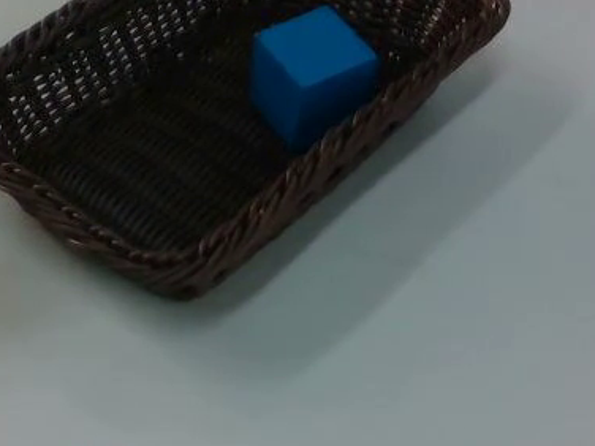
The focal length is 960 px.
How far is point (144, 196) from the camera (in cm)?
53.5
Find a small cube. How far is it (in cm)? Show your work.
Position in the image: (312, 64)
Edges: (259, 109), (357, 33)
Span in the image = √((357 - 259)² + (109 - 33)²) = 124 px
Real span ≈ 6.8 cm
Distance from the camera = focal length · real span / span in the image = 960 · 6.8 / 124 = 52.6 cm
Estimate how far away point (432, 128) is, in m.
0.57
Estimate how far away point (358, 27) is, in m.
0.62
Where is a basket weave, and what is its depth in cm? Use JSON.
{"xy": [113, 117], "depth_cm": 58.0}
